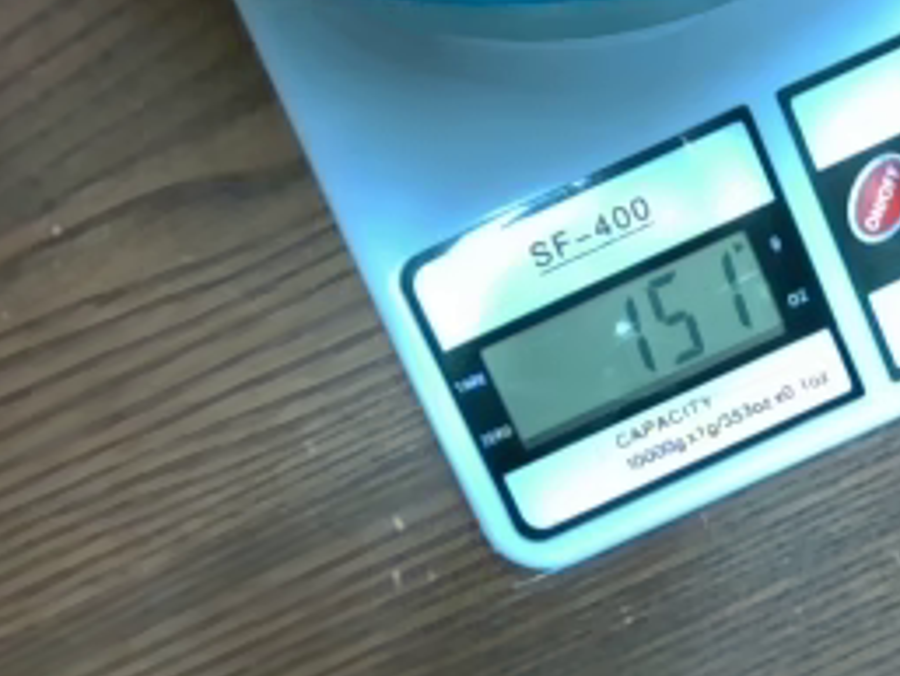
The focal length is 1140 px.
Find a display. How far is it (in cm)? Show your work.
Pixel: (688, 313)
Opposite edges: (501, 396), (764, 281)
Span in the image = √((764 - 501)² + (396 - 281)²) = 287 px
Actual span ≈ 5.2 cm
Distance from the camera = focal length · actual span / span in the image = 1140 · 5.2 / 287 = 20.7 cm
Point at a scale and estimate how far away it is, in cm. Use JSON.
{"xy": [726, 225], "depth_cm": 20.3}
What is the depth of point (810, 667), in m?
0.226
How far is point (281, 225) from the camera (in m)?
0.221
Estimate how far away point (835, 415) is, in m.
0.209
